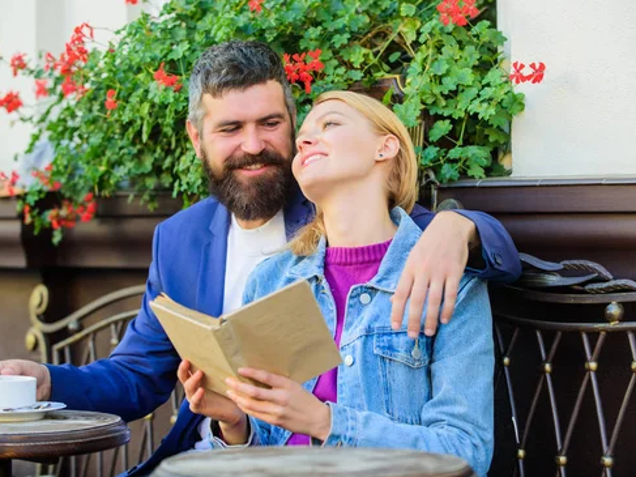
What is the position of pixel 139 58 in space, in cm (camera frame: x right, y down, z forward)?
(-62, -62, 373)

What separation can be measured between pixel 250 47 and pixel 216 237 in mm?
570

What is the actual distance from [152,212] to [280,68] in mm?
995

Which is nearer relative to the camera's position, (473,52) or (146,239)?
(473,52)

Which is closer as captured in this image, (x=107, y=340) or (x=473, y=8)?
(x=473, y=8)

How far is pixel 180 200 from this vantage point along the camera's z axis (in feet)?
12.7

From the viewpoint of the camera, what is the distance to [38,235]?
4.38m

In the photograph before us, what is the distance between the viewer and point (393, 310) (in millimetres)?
2377

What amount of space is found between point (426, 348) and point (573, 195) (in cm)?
68

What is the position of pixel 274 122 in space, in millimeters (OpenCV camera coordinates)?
(-127, -343, 3178)

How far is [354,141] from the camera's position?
8.70 feet

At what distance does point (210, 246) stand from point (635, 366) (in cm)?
126

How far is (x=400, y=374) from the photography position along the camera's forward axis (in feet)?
8.15

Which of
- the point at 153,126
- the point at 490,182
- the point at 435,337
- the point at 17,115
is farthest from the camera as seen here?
the point at 17,115

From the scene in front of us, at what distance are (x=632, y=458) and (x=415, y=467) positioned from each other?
1.32m

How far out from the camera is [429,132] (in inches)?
127

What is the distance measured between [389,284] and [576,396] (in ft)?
2.37

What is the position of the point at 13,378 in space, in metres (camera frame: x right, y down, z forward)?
(-0.74, 0.34, 2.62)

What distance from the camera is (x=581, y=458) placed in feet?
9.60

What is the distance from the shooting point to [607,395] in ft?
9.42

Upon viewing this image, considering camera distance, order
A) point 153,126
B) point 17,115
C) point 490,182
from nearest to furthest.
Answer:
point 490,182 < point 153,126 < point 17,115

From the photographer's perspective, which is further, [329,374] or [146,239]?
[146,239]

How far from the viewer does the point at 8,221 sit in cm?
437
